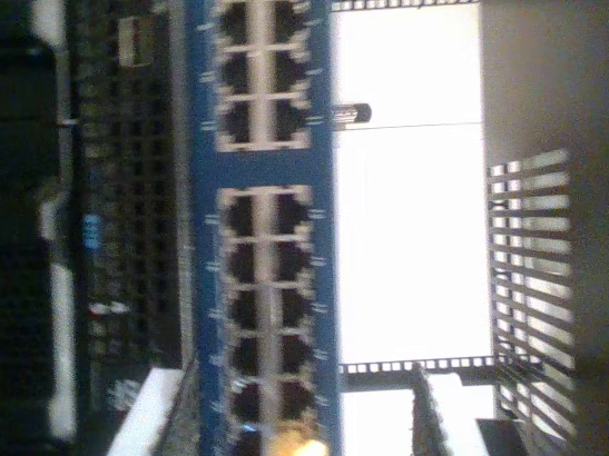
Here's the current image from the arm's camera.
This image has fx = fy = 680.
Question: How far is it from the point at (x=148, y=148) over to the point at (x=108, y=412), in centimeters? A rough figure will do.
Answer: The direct distance between the point at (x=148, y=148) and the point at (x=108, y=412) works out to 8 centimeters.

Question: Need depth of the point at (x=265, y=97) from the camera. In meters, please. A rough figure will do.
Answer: The distance between the lens and the point at (x=265, y=97) is 0.20 meters.

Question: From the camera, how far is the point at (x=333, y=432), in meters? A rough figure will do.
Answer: Measured from the camera, the point at (x=333, y=432) is 0.20 meters away.

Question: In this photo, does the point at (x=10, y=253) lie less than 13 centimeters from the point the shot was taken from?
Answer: nope

